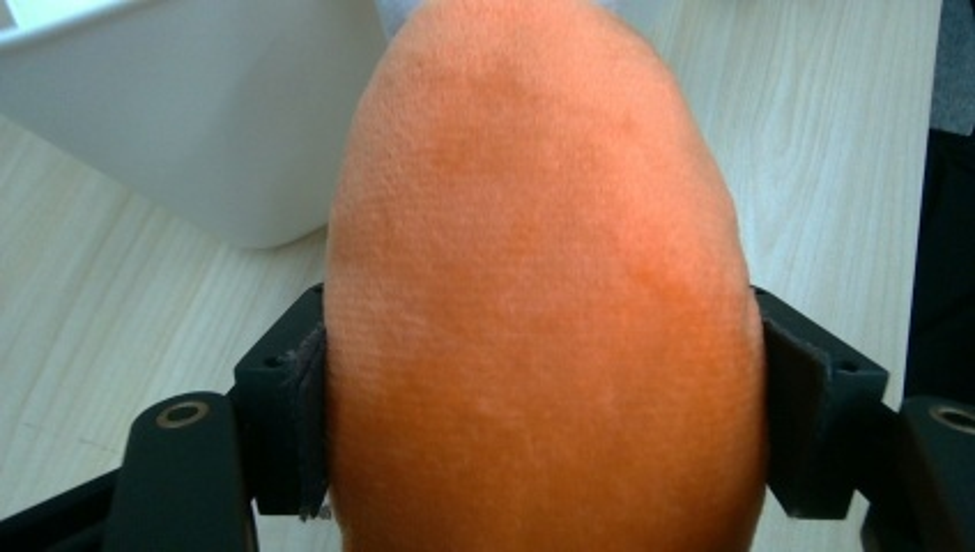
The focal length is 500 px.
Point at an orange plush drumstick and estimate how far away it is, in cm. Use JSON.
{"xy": [541, 300], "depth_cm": 6.5}
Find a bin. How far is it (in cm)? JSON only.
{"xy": [173, 127], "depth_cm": 14.5}
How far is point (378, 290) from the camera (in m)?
0.070
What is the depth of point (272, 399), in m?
0.066
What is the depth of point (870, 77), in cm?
26.0
